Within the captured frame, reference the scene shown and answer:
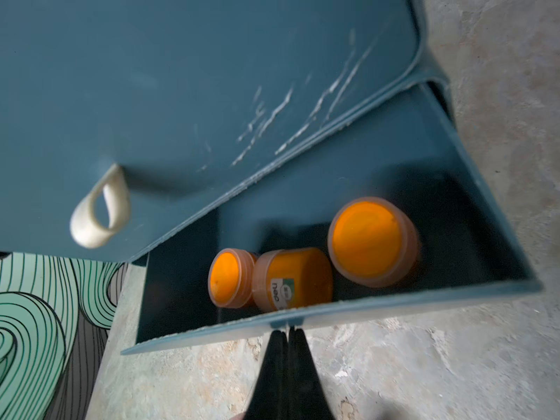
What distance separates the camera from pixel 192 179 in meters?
0.08

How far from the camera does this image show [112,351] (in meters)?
0.51

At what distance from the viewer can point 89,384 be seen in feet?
1.84

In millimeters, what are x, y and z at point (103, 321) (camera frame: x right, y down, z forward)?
(-439, 260, 592)

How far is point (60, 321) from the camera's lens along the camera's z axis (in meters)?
0.54

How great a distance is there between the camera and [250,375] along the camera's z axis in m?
0.25

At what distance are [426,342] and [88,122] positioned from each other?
8.18 inches

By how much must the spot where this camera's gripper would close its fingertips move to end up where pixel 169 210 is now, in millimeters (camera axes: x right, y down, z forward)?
(-47, -49, 3)

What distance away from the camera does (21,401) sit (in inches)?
19.07

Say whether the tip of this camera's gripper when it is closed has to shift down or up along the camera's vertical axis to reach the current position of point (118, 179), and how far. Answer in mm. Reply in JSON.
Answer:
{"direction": "up", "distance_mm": 58}

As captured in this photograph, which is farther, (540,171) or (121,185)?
(540,171)

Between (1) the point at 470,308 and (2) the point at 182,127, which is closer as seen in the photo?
(2) the point at 182,127

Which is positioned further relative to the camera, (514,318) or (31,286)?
(31,286)

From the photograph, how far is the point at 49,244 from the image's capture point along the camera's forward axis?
11.4 centimetres

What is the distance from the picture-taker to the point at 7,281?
48.7 centimetres

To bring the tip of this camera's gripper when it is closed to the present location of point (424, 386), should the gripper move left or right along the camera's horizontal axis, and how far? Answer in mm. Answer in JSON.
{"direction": "right", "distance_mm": 93}

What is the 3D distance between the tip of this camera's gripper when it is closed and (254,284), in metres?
0.05

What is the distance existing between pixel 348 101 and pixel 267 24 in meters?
0.03

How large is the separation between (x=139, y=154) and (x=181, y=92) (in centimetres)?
2.6

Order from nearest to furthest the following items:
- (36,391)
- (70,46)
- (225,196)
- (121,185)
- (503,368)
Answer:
(70,46) < (121,185) < (225,196) < (503,368) < (36,391)

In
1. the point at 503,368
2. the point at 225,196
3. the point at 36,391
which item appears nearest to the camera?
the point at 225,196

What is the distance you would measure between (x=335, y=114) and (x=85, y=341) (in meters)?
0.76

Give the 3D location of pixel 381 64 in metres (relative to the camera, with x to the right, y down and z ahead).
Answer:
(0.024, -0.031, 0.054)

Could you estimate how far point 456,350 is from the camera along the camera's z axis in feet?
0.49

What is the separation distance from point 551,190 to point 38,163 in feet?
0.80

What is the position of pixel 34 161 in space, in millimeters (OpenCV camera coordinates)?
(-72, -13, 69)

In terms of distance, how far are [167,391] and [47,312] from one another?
395mm
